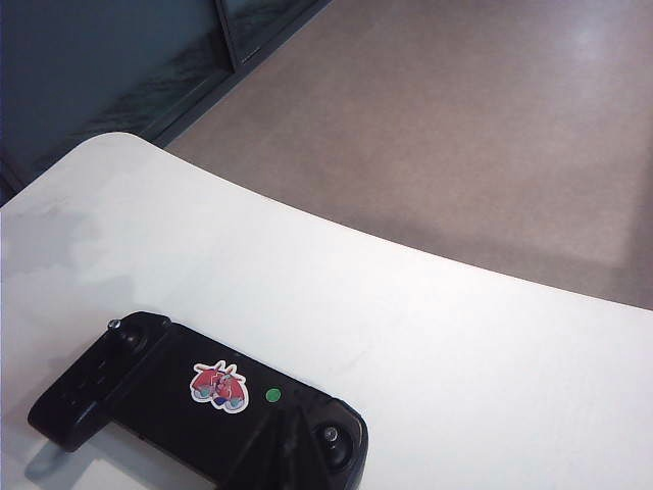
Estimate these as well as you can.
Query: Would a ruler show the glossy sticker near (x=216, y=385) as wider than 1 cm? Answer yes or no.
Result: yes
